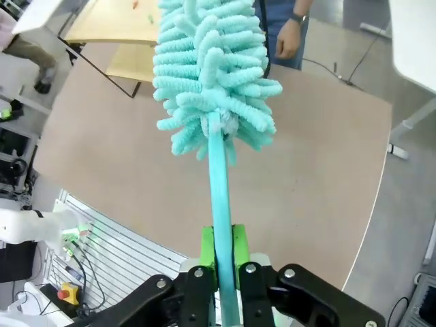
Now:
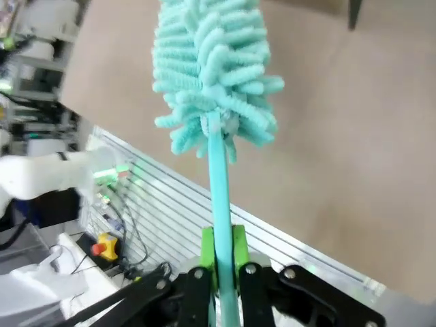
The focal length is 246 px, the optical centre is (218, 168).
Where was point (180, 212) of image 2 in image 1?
[132, 264]
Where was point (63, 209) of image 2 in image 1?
[17, 268]
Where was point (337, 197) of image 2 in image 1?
hidden
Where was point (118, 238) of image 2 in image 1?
[79, 287]
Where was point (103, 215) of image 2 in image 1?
[65, 267]
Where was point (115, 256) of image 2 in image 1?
[76, 302]
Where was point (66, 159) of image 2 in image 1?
[42, 216]
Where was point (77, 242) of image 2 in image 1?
[41, 290]
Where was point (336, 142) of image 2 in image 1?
[236, 204]
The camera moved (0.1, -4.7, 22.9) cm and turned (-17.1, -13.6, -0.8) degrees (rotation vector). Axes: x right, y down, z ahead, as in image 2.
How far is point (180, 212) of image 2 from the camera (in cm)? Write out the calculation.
Match in image 1: (132, 264)
Lens distortion: too large to triangulate
Depth ~ 69.9 cm
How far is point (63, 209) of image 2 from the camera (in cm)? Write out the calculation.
Match in image 1: (17, 268)
Lens distortion: too large to triangulate
Depth ~ 184.0 cm
